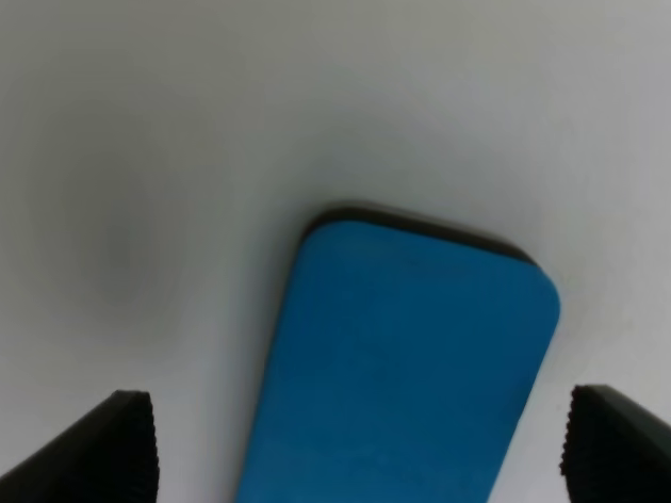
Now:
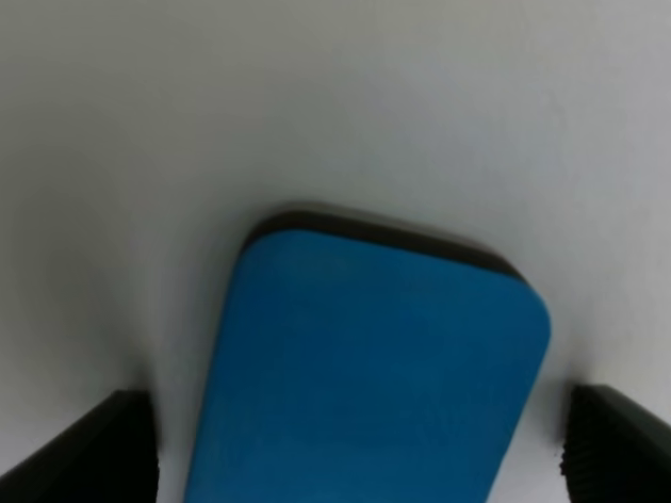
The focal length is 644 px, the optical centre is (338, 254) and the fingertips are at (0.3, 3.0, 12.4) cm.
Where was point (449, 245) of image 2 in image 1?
[475, 238]
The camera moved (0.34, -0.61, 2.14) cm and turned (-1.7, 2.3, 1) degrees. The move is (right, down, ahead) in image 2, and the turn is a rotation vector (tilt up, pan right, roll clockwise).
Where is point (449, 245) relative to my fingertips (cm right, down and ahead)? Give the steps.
Same point in image 1: (475, 238)
Lens distortion: small
Without the rotation = (475, 238) rotated by (1.7, -2.3, -1) degrees = (448, 217)
Disparity in y = 217 − 245 = -28 px
Pixels from centre = 217 − 254 = -37 px
Depth = (focal length × move down − pixels from centre × move ahead) / disparity = (644 × (-0.61) − (-37) × 2.14) / (-28) = (-392.84 − (-79.18)) / (-28) = -313.66 / (-28) = 11.2 cm
Right of the camera = (x − centre x) × depth / focal length = (449 − 338) × 11.2 / 644 = 1.9 cm
Down from the camera = (y − centre y) × depth / focal length = (245 − 254) × 11.2 / 644 = -0.2 cm
Offset = (right, down, depth) − fingertips = (1.9, -0.2, 11.2) − (0.3, 3.0, 12.4) = (1.6, -3.2, -1.2) cm
Is that point where the fingertips would close? no
